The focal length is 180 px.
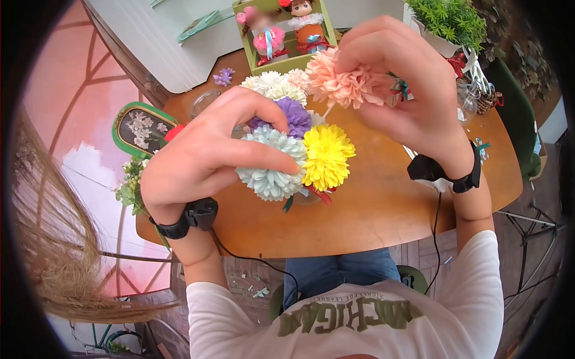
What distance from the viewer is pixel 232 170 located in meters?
0.16

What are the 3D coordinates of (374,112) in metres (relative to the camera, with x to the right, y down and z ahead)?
(0.057, -0.047, 0.115)

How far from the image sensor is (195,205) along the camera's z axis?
19.6cm

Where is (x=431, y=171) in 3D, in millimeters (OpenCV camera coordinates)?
(161, -9, 171)

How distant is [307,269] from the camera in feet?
1.74

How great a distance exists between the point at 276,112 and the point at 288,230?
0.750ft

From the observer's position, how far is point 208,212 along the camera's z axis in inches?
7.82

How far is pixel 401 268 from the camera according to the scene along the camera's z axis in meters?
0.54

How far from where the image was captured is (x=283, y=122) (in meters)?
0.15

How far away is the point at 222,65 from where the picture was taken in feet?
2.08

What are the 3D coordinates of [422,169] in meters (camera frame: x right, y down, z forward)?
(0.154, -0.011, 0.182)

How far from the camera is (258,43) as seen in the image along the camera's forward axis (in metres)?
0.31

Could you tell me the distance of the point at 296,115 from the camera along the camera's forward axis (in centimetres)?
16.7
